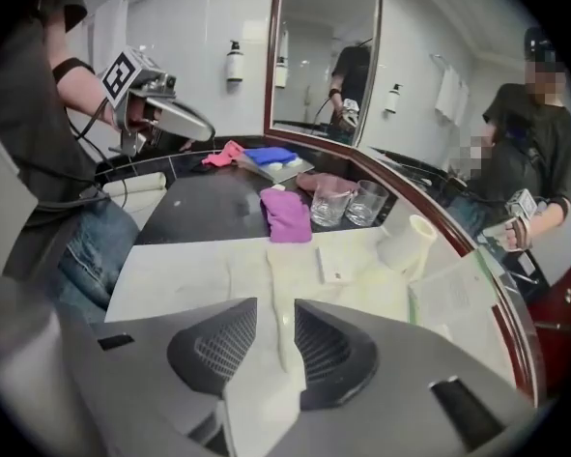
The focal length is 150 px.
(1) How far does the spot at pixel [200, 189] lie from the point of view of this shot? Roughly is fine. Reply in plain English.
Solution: About 39 centimetres from the camera.
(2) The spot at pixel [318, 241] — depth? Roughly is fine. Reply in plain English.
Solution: It's about 30 centimetres away.
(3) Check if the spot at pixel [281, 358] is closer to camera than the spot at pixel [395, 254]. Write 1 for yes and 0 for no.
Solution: 1
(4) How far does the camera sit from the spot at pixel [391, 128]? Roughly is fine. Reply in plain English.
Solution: I'd say 66 centimetres.
